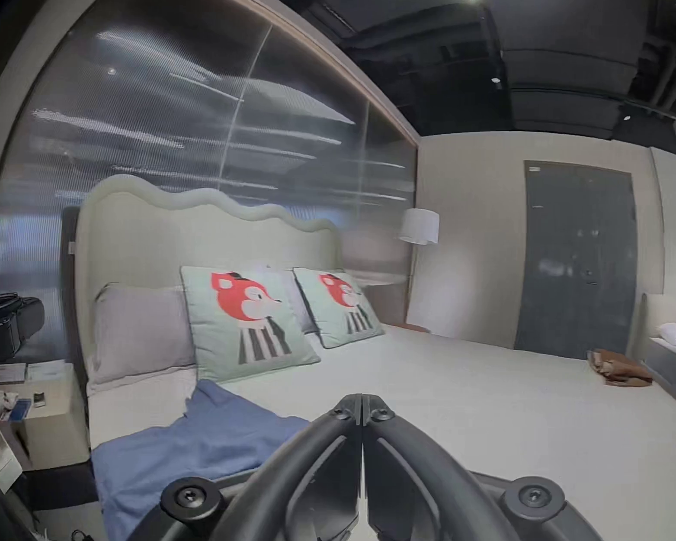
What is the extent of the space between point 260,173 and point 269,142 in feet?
0.698

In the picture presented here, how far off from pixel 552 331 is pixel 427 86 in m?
3.716

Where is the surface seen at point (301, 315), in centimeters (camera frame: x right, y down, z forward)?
(-17.1, 20.7, 112.3)

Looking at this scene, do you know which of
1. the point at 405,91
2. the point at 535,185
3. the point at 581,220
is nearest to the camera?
the point at 581,220

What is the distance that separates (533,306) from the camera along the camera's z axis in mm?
2074

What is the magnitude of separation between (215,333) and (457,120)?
3.560 m

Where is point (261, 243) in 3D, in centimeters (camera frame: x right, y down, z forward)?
(-40.4, -14.7, 126.1)

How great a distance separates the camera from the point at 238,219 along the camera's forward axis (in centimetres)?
116.1

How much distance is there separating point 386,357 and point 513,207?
97.50 inches

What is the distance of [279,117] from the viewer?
135.7cm

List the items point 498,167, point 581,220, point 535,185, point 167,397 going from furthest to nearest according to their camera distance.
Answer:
point 498,167, point 535,185, point 581,220, point 167,397

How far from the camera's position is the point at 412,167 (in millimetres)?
2947

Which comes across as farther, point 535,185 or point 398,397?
point 535,185

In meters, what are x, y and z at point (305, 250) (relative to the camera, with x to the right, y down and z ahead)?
(-0.198, -0.121, 1.508)

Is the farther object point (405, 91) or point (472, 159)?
point (405, 91)

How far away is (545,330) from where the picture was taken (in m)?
1.967

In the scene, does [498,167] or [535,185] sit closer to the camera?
[535,185]

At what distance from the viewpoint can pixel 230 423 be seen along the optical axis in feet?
1.369

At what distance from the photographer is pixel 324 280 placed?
116.8cm

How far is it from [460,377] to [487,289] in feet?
7.010

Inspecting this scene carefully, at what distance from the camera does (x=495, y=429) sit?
0.395 meters

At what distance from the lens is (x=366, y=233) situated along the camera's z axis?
2166 millimetres

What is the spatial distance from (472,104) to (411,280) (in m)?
2.602
